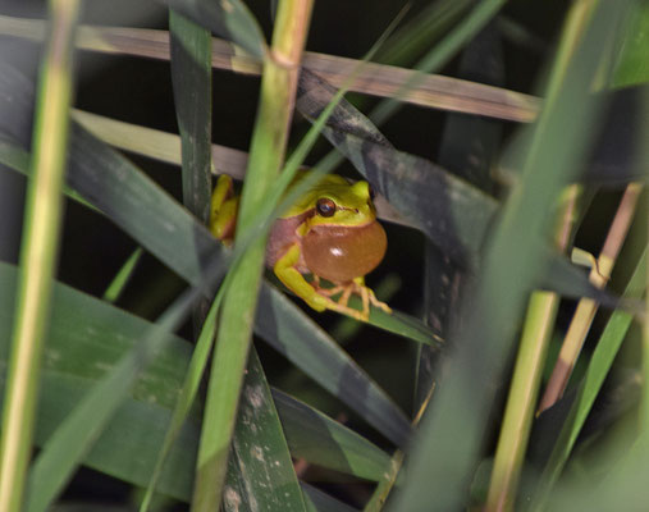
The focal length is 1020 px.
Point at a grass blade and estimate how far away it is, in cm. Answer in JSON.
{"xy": [592, 385], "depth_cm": 15.9}
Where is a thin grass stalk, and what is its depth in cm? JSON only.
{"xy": [590, 304], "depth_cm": 17.3}
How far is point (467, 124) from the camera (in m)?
0.205
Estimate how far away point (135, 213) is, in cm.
13.6
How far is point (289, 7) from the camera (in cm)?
13.4
